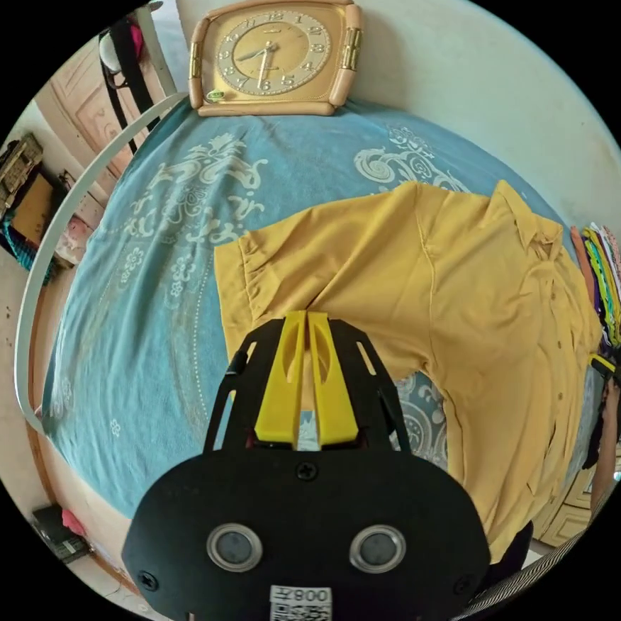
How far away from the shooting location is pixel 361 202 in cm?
25.6

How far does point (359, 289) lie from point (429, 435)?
0.639ft

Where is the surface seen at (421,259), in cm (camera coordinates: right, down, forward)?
(14.8, -7.0, 24.0)

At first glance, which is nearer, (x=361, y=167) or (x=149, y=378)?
(x=149, y=378)

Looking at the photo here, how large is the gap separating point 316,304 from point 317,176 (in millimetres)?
212

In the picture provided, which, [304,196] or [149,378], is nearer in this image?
[149,378]

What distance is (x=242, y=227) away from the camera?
0.246 m

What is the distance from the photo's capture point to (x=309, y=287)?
0.719 ft

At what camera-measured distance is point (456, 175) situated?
0.300 meters

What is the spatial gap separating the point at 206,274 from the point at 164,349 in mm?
106

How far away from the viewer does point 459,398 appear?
0.196 meters

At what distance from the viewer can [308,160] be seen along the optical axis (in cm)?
28.5

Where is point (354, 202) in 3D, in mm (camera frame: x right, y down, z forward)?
(62, -151, 254)

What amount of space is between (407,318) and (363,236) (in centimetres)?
11.5

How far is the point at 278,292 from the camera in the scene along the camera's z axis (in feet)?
0.706

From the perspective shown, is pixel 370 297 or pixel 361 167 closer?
pixel 370 297

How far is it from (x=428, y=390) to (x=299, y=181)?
336mm

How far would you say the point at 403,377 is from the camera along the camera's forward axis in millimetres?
203

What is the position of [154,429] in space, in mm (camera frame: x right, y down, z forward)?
(-195, 147, 174)

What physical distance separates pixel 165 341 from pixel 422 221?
385 millimetres

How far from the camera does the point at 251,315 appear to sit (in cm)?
21.1
